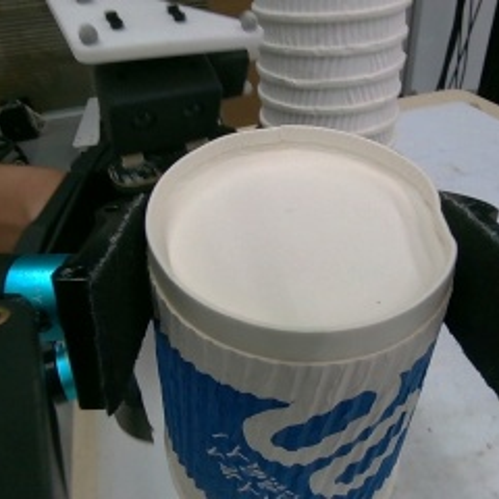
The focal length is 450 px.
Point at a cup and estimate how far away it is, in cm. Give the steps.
Position in the image: (302, 244)
Endpoints: (158, 314), (444, 310)
Size in the image = sqrt((444 - 158)^2 + (314 - 310)^2) = 286 px
Physical size: about 5.5 cm
Depth = focal length * physical size / size in the image = 450 * 5.5 / 286 = 8.7 cm
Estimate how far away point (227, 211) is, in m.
0.099
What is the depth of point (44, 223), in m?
0.156
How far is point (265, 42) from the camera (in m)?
0.220
